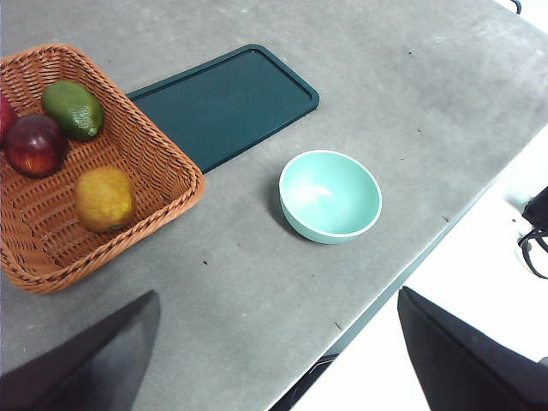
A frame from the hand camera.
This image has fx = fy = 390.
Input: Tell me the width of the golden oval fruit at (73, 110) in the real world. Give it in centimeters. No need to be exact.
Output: 5cm.
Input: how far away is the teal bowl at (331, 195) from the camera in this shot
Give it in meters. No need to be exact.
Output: 0.50m.
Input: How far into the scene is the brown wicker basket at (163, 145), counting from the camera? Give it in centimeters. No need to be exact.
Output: 42cm.
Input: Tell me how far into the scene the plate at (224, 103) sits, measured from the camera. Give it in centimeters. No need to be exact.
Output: 56cm.
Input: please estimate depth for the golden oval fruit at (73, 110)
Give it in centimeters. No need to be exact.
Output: 43cm.
